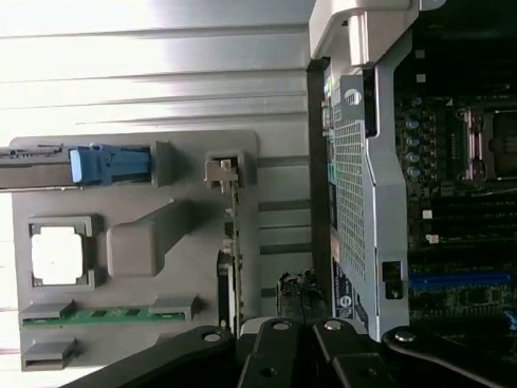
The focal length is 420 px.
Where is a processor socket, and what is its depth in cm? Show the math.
Pixel: (515, 140)
Opposite edges: (512, 104), (515, 179)
Apparent span = √((515 − 512)² + (179 − 104)²) = 75 px
Actual span ≈ 6.6 cm
Depth = focal length × actual span ÷ apparent span = 420 × 6.6 ÷ 75 = 37.0 cm
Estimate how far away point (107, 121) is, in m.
0.372
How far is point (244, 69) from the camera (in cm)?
37.3
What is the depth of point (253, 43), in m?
0.372
